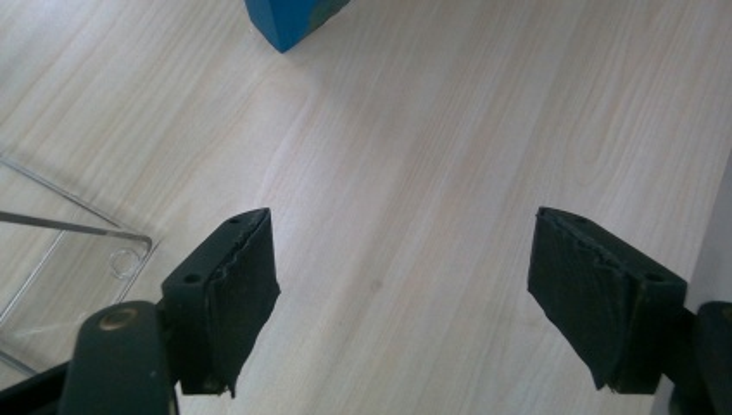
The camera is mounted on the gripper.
From the lens, the surface at 268,35 is about 8 in away.
As far as I can tell, the surface at 430,229 is 8 in from the camera.
In camera coordinates, the surface at 466,204 has a depth of 8 in.
Straight-line distance, the surface at 430,229 to the surface at 259,63: 5 in.
The estimated distance from the surface at 268,35 to the surface at 54,201 is 6 in.
The camera sees the surface at 363,370 at a depth of 7 in.
From where the picture was taken, the surface at 54,201 is about 8 in away.
